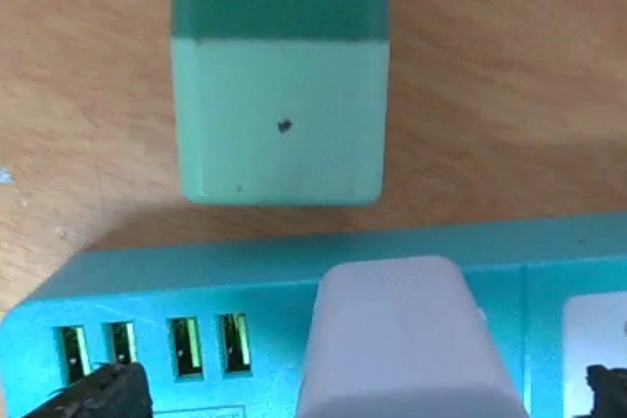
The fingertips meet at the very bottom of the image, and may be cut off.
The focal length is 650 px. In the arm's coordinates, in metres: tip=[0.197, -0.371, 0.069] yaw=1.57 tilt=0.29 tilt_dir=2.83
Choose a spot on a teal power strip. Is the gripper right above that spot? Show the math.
Teal power strip: at (211, 317)
Where the gripper would land: (363, 405)
Offset right in the picture ≈ -0.027 m
Offset up in the picture ≈ 0.001 m
Picture right, in the arm's axes = (cos(yaw), sin(yaw)) = (cos(1.57), sin(1.57)) = (0.001, 1.000)
Picture up, in the arm's axes = (-sin(yaw), cos(yaw)) = (-1.000, 0.001)
Move = offset right * picture right + offset up * picture up = -0.027 * (0.001, 1.000) + 0.001 * (-1.000, 0.001) = (-0.001, -0.027) m
Target = tip + move = (0.197, -0.371) + (-0.001, -0.027) = (0.196, -0.398) m
Distance to move = sqrt((-0.001)^2 + (-0.027)^2) = 0.027 m
Lined up (within 0.02 m)? 0.027 >= 0.02, so no
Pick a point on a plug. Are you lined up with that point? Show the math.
Plug: at (282, 52)
Where the gripper would land: (363, 405)
Offset right in the picture ≈ -0.013 m
Offset up in the picture ≈ 0.051 m
Picture right, in the arm's axes = (cos(yaw), sin(yaw)) = (cos(1.57), sin(1.57)) = (0.001, 1.000)
Picture up, in the arm's axes = (-sin(yaw), cos(yaw)) = (-1.000, 0.001)
Move = offset right * picture right + offset up * picture up = -0.013 * (0.001, 1.000) + 0.051 * (-1.000, 0.001) = (-0.051, -0.013) m
Target = tip + move = (0.197, -0.371) + (-0.051, -0.013) = (0.146, -0.384) m
Distance to move = sqrt((-0.051)^2 + (-0.013)^2) = 0.053 m
Lined up (within 0.02 m)? 0.053 >= 0.02, so no
